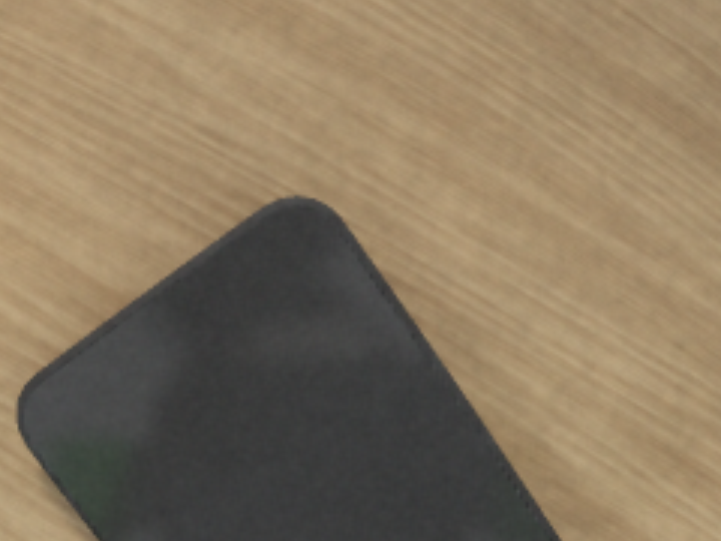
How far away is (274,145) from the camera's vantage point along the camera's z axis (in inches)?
5.92

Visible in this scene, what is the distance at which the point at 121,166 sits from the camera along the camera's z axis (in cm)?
14.8

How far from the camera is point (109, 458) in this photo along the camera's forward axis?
0.468ft

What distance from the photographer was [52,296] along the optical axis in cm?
14.8

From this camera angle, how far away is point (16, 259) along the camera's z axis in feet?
0.483

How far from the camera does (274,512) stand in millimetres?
146

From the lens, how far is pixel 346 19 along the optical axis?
150mm

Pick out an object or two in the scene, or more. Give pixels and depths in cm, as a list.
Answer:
- phone [295,461]: 14.6 cm

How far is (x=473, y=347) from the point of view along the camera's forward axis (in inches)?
6.13
